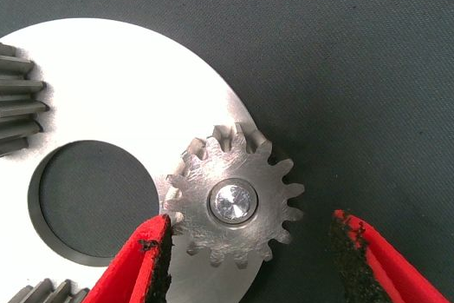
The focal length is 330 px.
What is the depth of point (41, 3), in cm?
12.5
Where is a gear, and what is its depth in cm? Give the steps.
Position in the image: (226, 198)
Edges: (182, 154), (275, 239)
Apparent size = √((275 − 182)² + (239 − 154)²) = 126 px
Real size ≈ 3.8 cm
Distance = focal length × real size / apparent size = 330 × 3.8 / 126 = 10.0 cm
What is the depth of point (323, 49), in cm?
12.8
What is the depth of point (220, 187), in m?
0.096
